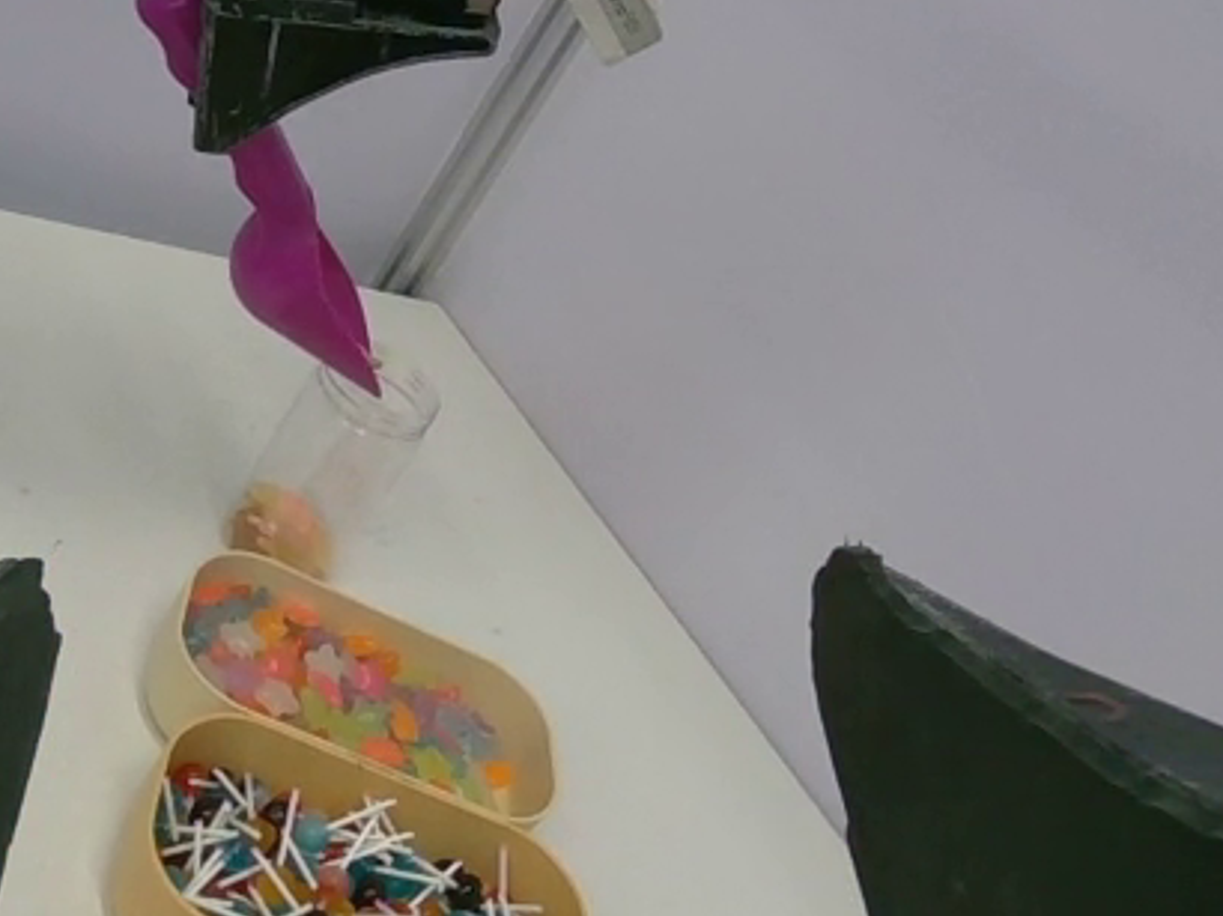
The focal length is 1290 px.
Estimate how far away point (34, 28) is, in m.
0.802
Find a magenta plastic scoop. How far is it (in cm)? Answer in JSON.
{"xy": [293, 284], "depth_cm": 53.6}
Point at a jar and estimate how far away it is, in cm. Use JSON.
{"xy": [347, 437], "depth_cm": 61.6}
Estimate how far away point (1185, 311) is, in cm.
64.8
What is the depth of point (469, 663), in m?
0.630
